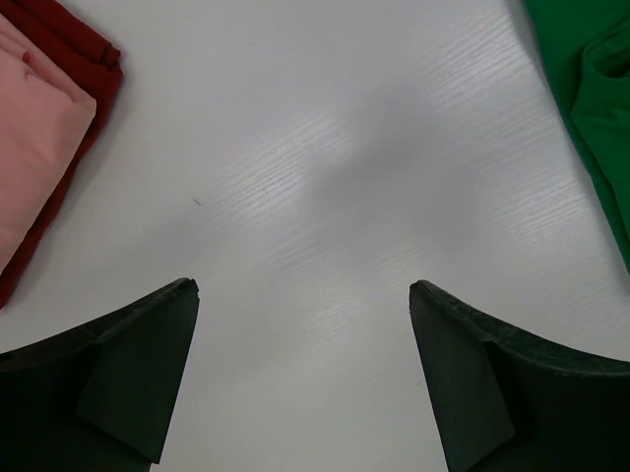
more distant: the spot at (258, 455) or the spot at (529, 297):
The spot at (258, 455)
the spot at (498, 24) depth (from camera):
24.3 centimeters
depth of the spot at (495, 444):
7.9 centimeters
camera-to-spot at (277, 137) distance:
27.6 centimeters
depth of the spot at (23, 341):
34.8 centimeters
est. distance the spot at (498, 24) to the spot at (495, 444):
25.6 centimeters
